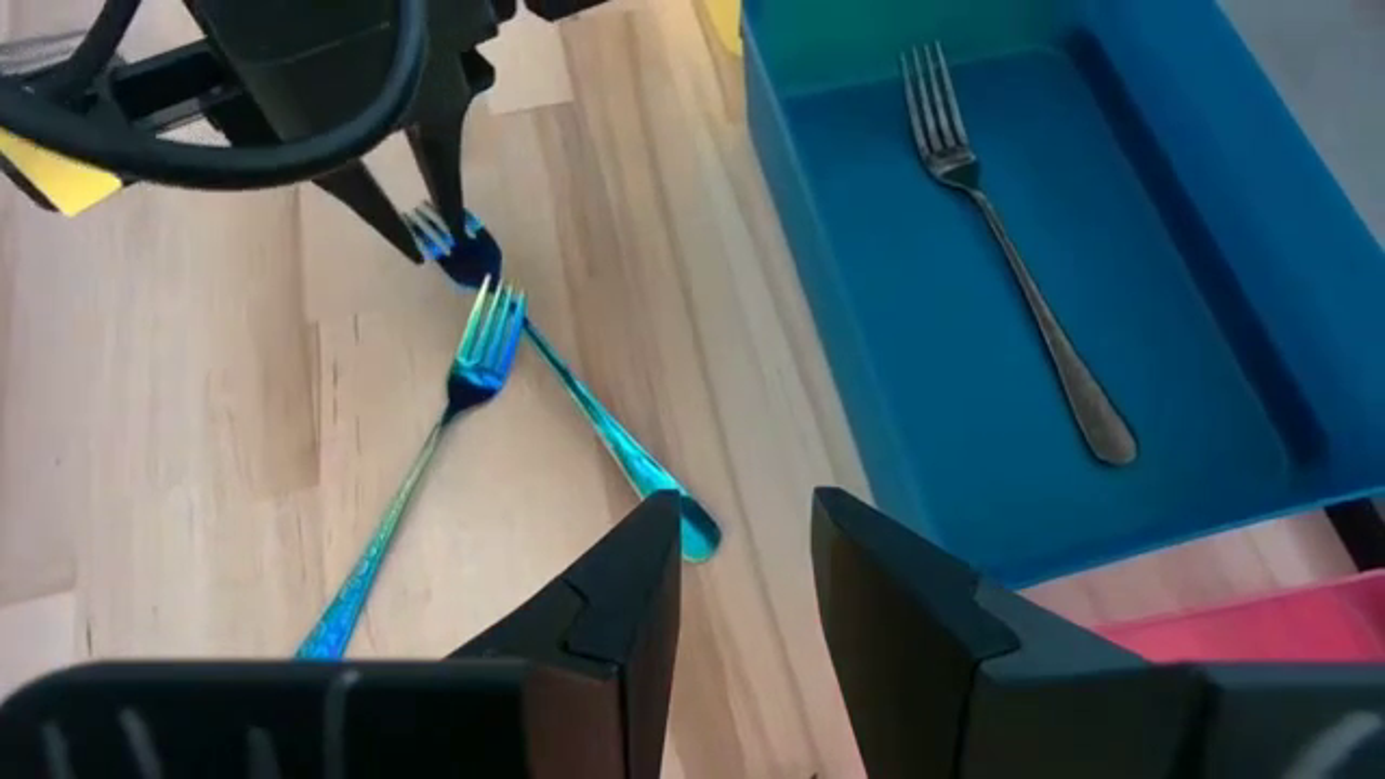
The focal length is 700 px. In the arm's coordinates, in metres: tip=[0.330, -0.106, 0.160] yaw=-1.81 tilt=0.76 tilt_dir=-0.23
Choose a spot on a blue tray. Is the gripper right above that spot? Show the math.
Blue tray: at (1191, 234)
Spot straight below the gripper: (718, 614)
Gap right in the picture ≈ 0.208 m
Gap up in the picture ≈ 0.158 m
Picture right, in the arm's axes = (cos(yaw), sin(yaw)) = (cos(-1.81), sin(-1.81)) = (-0.237, -0.972)
Picture up, in the arm's axes = (-sin(yaw), cos(yaw)) = (0.972, -0.237)
Move = gap right × picture right + gap up × picture up = 0.208 × (-0.237, -0.972) + 0.158 × (0.972, -0.237) = (0.104, -0.240) m
Target = tip + move = (0.330, -0.106) + (0.104, -0.240) = (0.434, -0.346) m
Length of the move = √(0.104² + (-0.240)²) = 0.262 m
Lined up (within 0.02 m)? 0.262 ≥ 0.02, so no
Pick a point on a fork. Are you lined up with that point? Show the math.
Fork: at (935, 115)
Spot straight below the gripper: (718, 614)
Gap right in the picture ≈ 0.106 m
Gap up in the picture ≈ 0.225 m
Picture right, in the arm's axes = (cos(yaw), sin(yaw)) = (cos(-1.81), sin(-1.81)) = (-0.237, -0.972)
Picture up, in the arm's axes = (-sin(yaw), cos(yaw)) = (0.972, -0.237)
Move = gap right × picture right + gap up × picture up = 0.106 × (-0.237, -0.972) + 0.225 × (0.972, -0.237) = (0.194, -0.156) m
Target = tip + move = (0.330, -0.106) + (0.194, -0.156) = (0.524, -0.262) m
Length of the move = √(0.194² + (-0.156)²) = 0.249 m
Lined up (within 0.02 m)? 0.249 ≥ 0.02, so no
